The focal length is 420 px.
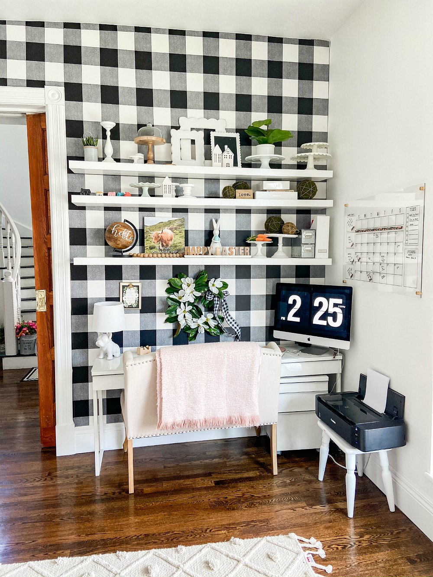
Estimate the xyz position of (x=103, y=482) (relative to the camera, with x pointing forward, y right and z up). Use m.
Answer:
(2.50, -0.67, -1.15)

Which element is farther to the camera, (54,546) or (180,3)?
(180,3)

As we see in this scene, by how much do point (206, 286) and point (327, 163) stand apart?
1.25 metres

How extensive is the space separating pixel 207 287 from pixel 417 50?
1.79m

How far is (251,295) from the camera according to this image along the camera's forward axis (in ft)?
10.1

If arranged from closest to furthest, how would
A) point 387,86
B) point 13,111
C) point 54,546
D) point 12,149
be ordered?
1. point 54,546
2. point 387,86
3. point 13,111
4. point 12,149

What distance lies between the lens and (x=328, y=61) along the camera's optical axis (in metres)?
3.03

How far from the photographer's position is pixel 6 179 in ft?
19.7

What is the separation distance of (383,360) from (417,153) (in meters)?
1.12

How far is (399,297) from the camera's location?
7.36ft

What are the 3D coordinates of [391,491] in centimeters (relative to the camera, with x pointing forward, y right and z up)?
(218, 90, -105)

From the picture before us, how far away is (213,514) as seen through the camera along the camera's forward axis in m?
2.19

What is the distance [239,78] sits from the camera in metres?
2.92

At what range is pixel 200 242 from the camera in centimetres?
298

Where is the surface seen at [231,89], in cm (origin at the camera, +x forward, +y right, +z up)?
(292, 10, 138)

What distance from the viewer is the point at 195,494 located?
93.7 inches

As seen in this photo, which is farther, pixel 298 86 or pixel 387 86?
pixel 298 86

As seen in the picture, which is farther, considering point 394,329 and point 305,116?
point 305,116

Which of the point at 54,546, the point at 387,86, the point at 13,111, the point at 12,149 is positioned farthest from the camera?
the point at 12,149

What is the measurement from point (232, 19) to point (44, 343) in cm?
245

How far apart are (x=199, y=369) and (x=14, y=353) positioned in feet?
11.6

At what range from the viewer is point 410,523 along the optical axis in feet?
6.93

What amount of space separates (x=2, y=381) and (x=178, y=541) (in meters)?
3.28
